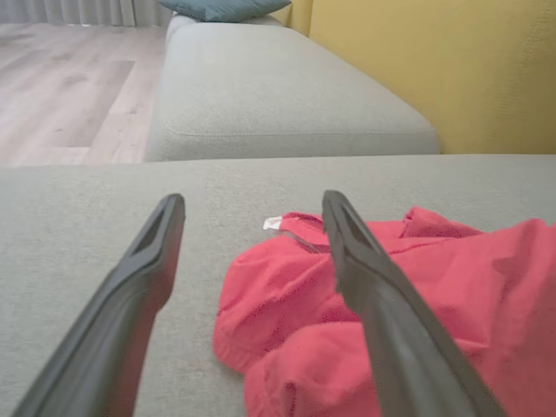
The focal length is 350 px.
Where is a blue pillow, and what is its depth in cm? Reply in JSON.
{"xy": [227, 1], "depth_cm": 157.6}
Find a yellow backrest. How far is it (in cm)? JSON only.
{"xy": [506, 28], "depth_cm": 58.0}
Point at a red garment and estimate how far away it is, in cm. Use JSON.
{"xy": [522, 289], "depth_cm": 17.5}
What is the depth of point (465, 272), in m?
0.173
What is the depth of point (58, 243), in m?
0.295
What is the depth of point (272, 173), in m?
0.415
